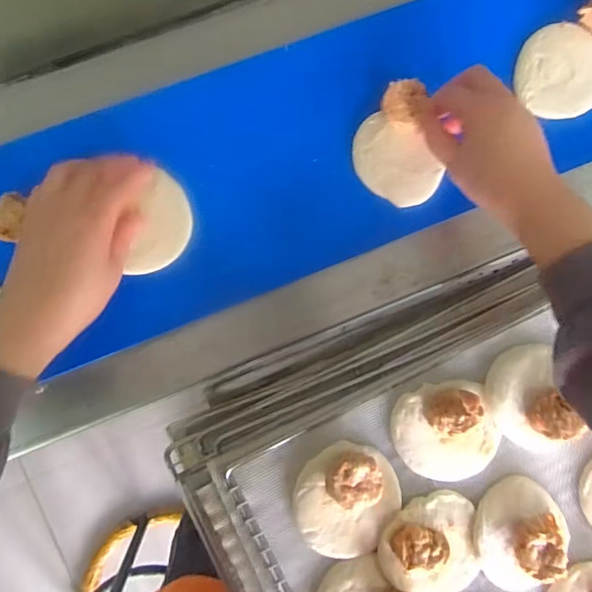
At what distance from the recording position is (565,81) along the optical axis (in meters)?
0.452

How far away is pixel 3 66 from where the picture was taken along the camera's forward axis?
79.4 centimetres

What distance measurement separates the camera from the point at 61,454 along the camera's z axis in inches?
49.82

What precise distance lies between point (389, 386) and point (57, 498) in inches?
43.67

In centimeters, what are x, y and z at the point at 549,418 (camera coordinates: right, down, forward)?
(20.1, 9.6, 40.4)

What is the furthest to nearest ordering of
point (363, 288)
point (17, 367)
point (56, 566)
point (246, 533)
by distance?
point (56, 566) → point (363, 288) → point (246, 533) → point (17, 367)

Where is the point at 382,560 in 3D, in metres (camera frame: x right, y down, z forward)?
(0.069, 0.206, 0.414)

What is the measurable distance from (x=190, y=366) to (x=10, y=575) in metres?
1.029

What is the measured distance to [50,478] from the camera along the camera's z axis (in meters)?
1.249

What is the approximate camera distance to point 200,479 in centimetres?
42.9

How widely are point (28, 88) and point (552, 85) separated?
46.8cm

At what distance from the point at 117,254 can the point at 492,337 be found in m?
0.305

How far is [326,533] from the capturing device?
16.12 inches

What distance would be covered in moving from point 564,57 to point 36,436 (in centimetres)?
58.1

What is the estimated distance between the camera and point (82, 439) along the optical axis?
4.196ft

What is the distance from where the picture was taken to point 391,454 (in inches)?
16.44

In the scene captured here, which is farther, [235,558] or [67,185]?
[235,558]

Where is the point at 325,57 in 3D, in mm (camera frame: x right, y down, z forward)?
(27, -215, 448)

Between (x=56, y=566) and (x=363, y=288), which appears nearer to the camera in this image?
(x=363, y=288)

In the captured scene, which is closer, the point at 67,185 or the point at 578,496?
the point at 67,185

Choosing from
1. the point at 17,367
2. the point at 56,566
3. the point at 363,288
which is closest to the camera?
the point at 17,367

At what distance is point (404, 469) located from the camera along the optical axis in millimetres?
419

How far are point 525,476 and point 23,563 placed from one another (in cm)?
119.2
